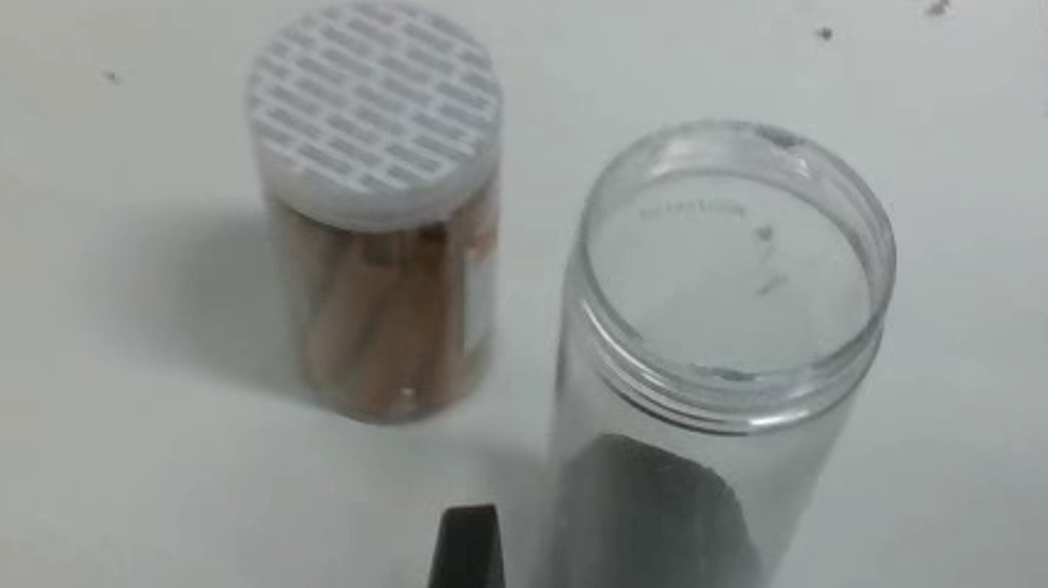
The white lid — how wide is it in reality? I need it in centimeters.
6.1 centimetres
The white lid — depth? I need it in centimeters.
36.8 centimetres
Give me the depth of the jar at pixel (726, 286). I need it in centimeters.
28.4 centimetres
